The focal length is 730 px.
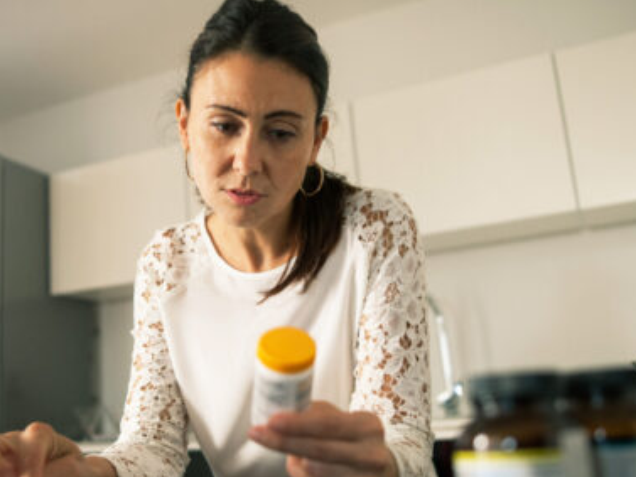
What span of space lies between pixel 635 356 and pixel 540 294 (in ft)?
1.16

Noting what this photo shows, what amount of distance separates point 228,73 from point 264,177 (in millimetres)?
159

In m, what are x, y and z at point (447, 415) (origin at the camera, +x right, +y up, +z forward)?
(0.44, -0.61, 2.57)

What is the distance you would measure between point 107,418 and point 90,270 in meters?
0.67

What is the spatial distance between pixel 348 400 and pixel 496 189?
60.3 inches

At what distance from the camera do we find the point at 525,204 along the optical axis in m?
2.45

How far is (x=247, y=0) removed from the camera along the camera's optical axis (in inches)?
43.2

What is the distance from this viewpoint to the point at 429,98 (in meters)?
2.61

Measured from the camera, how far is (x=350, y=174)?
8.94 feet

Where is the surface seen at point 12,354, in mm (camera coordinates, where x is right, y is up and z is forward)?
(-1229, -470, 2812)

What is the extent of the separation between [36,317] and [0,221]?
0.44m

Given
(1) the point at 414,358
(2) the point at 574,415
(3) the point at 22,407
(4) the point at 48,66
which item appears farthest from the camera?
(4) the point at 48,66

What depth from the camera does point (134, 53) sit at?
329 centimetres

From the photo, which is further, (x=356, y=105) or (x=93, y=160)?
(x=93, y=160)

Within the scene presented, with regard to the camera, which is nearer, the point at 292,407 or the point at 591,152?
the point at 292,407

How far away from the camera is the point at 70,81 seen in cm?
353

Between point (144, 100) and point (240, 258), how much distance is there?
8.49ft

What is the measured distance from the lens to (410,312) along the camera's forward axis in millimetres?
1008

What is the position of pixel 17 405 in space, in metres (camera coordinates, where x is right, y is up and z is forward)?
(-1.20, -0.67, 2.80)

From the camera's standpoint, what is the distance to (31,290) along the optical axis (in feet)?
9.84

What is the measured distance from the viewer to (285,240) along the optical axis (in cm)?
119

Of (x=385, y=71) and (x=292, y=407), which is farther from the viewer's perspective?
(x=385, y=71)

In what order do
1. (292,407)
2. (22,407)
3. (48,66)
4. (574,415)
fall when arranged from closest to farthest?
(574,415), (292,407), (22,407), (48,66)
